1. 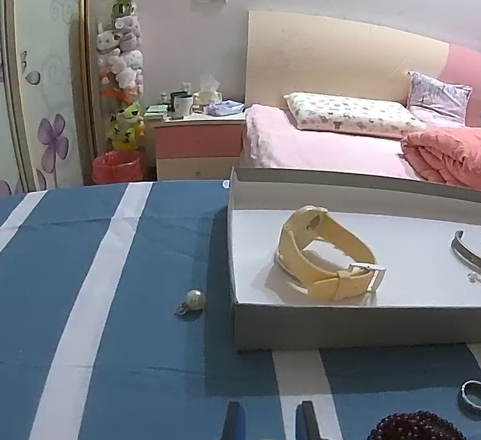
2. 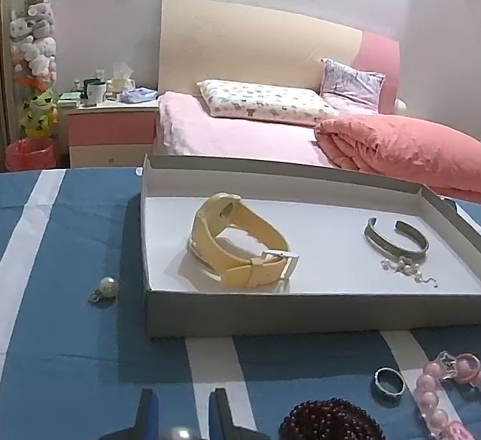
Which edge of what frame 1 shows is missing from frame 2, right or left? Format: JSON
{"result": "left"}
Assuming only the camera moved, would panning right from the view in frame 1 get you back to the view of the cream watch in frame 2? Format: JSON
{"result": "yes"}
